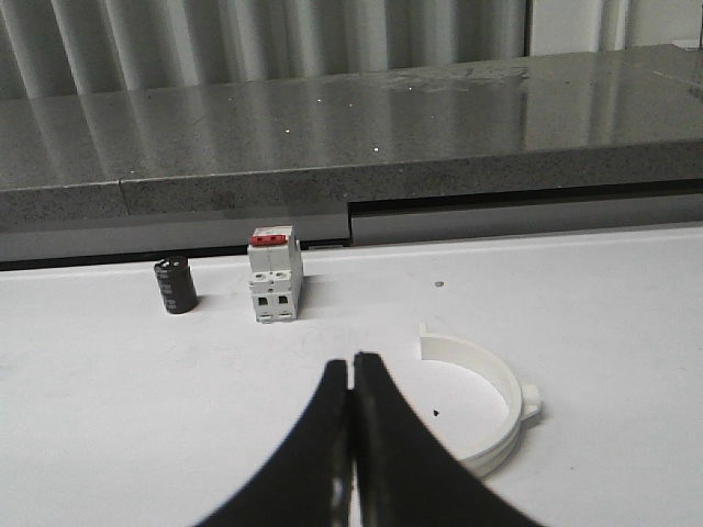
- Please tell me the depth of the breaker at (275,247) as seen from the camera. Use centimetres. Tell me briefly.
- The breaker at (275,247) sits 46.2 centimetres from the camera.
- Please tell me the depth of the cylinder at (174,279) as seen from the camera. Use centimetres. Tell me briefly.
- The cylinder at (174,279) sits 48.9 centimetres from the camera.
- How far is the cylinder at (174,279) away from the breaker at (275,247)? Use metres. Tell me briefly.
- Between the cylinder at (174,279) and the breaker at (275,247), the distance is 0.102 metres.
